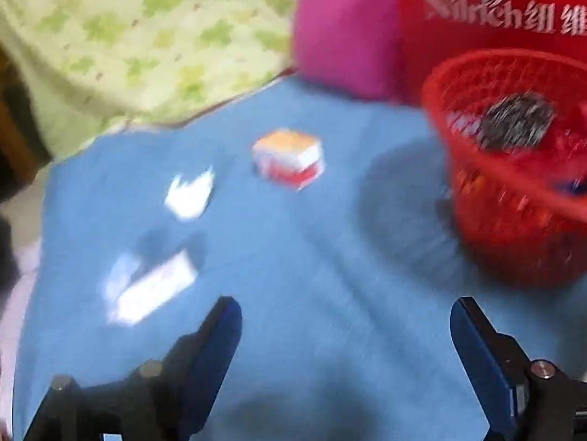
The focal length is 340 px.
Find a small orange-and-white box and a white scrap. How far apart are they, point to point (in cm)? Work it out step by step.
Small orange-and-white box: at (288, 158), depth ≈ 38.5 cm
White scrap: at (191, 194), depth ≈ 41.8 cm
Gap in the image plane ≈ 14.5 cm
Depth gap = 41.8 - 38.5 = 3.3 cm
Total distance = sqrt(gap in the image plane^2 + depth gap^2) = sqrt(14.5^2 + 3.3^2) = 14.9 cm
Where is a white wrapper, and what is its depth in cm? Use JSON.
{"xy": [148, 290], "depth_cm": 32.4}
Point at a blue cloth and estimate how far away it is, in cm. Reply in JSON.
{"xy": [290, 265], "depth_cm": 33.1}
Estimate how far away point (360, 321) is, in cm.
27.0
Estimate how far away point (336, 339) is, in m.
0.26
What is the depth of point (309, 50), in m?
0.62
